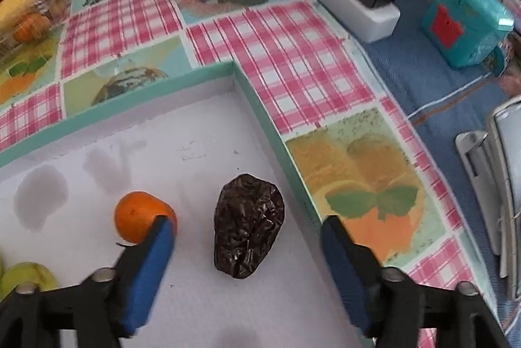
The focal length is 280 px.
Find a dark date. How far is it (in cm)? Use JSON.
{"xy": [249, 232], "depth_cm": 13.6}
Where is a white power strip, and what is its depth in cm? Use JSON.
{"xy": [351, 5], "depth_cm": 22.5}
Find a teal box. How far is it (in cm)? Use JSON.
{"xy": [466, 23], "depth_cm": 18.6}
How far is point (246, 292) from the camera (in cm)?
14.5
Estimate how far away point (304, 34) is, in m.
0.225
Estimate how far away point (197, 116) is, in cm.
19.4
